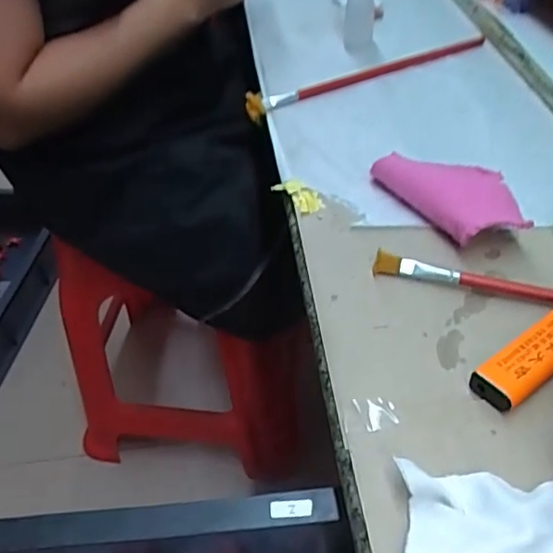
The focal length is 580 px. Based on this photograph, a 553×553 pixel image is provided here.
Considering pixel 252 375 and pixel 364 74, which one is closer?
pixel 364 74

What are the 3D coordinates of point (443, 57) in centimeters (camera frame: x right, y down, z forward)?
(15.5, -20.4, 54.3)

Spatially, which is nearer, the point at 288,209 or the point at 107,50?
the point at 288,209

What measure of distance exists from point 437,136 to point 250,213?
22.5 centimetres

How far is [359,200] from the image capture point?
39.6 centimetres

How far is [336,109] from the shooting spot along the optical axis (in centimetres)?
47.9

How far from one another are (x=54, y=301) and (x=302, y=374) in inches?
21.79

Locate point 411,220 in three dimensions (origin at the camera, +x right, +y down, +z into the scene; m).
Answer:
(0.086, -0.036, 0.373)

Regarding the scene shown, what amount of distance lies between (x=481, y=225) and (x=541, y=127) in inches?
7.07

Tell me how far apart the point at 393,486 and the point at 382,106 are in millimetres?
309

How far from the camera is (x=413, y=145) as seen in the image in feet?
1.436

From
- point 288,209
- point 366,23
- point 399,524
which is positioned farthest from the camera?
point 366,23

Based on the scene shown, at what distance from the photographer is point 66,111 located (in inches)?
21.99

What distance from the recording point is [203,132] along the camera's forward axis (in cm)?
65.5

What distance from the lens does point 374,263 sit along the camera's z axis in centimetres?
34.2

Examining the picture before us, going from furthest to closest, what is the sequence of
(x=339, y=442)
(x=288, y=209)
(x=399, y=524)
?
1. (x=288, y=209)
2. (x=339, y=442)
3. (x=399, y=524)

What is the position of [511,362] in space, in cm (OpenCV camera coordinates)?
(11.4, 4.1, 28.2)

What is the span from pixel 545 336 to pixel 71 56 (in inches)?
18.23

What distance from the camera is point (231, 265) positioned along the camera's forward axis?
2.007ft

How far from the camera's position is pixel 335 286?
0.336 metres

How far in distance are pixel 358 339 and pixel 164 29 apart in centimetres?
42.0

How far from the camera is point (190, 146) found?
648 mm
